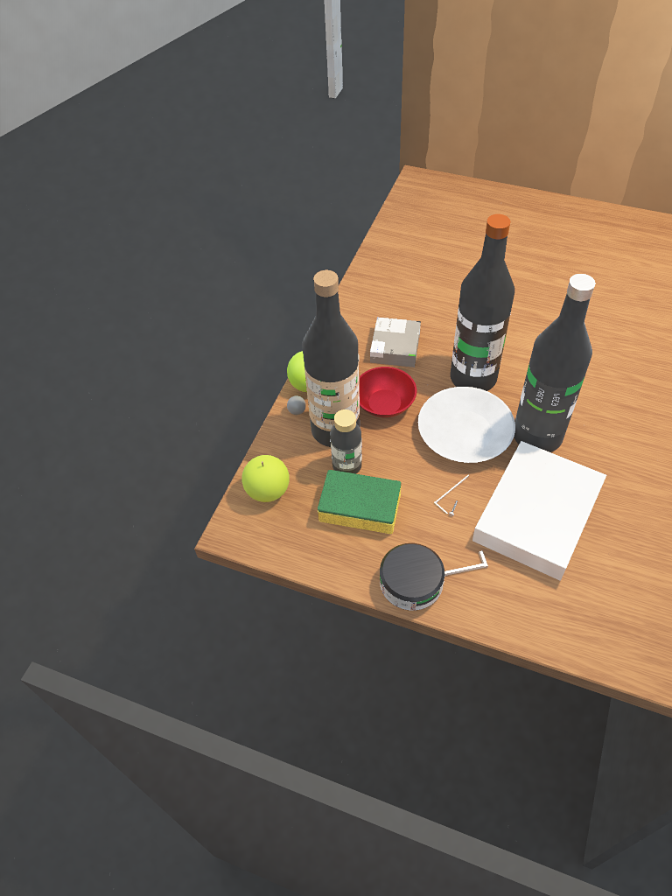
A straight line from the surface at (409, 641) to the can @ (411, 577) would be 1024 millimetres long.
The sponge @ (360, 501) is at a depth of 1052 millimetres.
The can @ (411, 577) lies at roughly 980 millimetres from the camera.
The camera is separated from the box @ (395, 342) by 1238 millimetres.
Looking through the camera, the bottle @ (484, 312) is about 1063 millimetres away.
